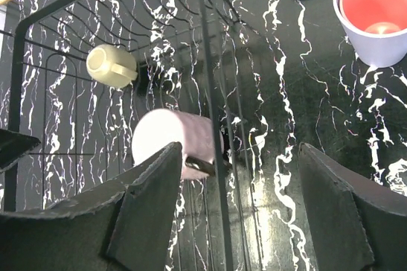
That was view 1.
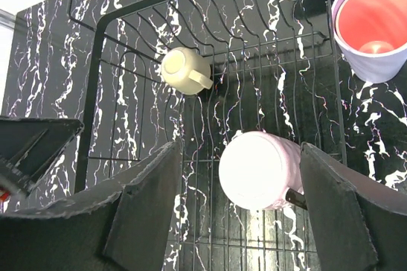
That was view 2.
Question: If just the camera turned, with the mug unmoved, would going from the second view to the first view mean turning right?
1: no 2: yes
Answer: 2

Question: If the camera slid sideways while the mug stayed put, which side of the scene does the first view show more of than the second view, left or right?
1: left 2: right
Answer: 2

